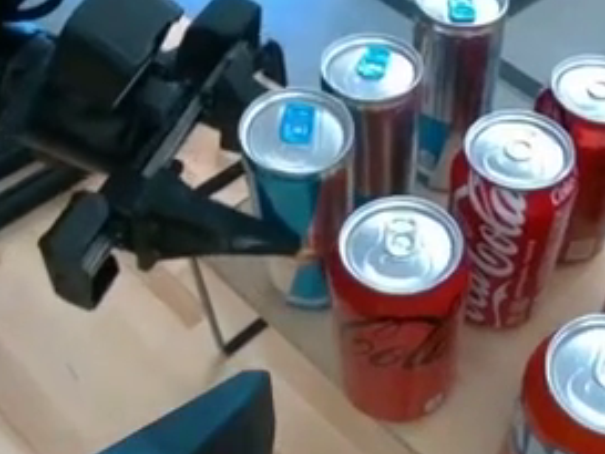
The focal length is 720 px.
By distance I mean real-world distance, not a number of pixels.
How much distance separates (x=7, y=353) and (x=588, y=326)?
492 mm

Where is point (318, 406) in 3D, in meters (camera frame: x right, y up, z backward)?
(0.013, -0.139, -0.562)

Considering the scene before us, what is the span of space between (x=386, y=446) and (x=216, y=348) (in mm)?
163

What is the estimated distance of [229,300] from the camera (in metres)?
0.636

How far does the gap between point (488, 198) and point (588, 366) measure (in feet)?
0.332

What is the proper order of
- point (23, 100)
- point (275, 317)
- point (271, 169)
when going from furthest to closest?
point (275, 317)
point (23, 100)
point (271, 169)

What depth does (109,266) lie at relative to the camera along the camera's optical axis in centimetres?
36.6

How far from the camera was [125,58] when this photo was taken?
0.335 meters

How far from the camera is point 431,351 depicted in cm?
33.4

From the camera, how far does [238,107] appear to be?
0.403 metres

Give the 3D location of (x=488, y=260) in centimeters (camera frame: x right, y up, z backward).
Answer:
(9.6, -1.7, -36.5)

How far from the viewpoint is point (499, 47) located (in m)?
0.410

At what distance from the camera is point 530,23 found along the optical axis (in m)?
2.210

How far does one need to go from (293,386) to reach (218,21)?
29.1cm

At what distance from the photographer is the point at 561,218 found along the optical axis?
13.64 inches

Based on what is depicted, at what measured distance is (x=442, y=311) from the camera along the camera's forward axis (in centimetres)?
31.4

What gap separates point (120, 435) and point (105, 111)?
295 millimetres

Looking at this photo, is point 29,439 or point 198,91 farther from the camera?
point 29,439

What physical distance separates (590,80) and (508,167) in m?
0.085

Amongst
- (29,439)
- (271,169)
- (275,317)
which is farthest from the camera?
(29,439)

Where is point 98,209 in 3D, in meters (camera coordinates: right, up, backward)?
(-0.086, 0.007, -0.339)

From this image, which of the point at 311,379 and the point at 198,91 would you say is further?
the point at 311,379

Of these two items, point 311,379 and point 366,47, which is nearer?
point 366,47
